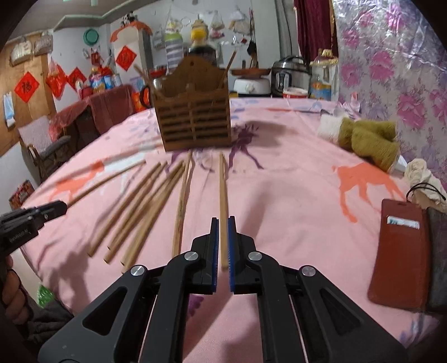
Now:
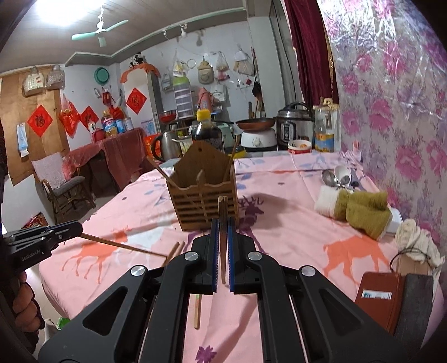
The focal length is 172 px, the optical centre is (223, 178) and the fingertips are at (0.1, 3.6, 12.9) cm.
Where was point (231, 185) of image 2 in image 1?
[225, 93]
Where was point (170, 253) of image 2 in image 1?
[149, 173]
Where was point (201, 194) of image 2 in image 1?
[190, 103]
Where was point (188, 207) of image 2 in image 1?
[174, 122]
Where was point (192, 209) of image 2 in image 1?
[178, 124]
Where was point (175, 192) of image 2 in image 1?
[160, 104]
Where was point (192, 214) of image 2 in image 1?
[179, 130]
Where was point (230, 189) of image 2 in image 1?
[224, 99]
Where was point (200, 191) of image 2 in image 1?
[189, 100]
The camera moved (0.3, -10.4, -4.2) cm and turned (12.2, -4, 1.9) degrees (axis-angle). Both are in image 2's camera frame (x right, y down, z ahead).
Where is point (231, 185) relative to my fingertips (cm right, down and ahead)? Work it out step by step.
In image 1: (225, 93)
Lens distortion: too large to triangulate
Depth ≈ 34.9 cm
Right of the camera = (x − centre x) × depth / focal length = (231 − 223) × 34.9 / 172 = 1.6 cm
Down from the camera = (y − centre y) × depth / focal length = (185 − 178) × 34.9 / 172 = 1.4 cm
From the fingertips = (right, down, depth) − fingertips = (1.6, 1.4, 34.9) − (0.1, 3.6, 12.9) = (1.5, -2.2, 22.0) cm
Would the fingertips close on that exact spot? no
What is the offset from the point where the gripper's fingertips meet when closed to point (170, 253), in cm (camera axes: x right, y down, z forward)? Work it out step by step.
In image 1: (149, 173)
Lens distortion: too large to triangulate
Depth ≈ 33.1 cm
Right of the camera ≈ -11.3 cm
Down from the camera ≈ 16.1 cm
From the fingertips = (right, down, depth) − fingertips = (-11.3, 16.1, 33.1) − (0.1, 3.6, 12.9) = (-11.4, 12.5, 20.2) cm
Would the fingertips close on that exact spot? no
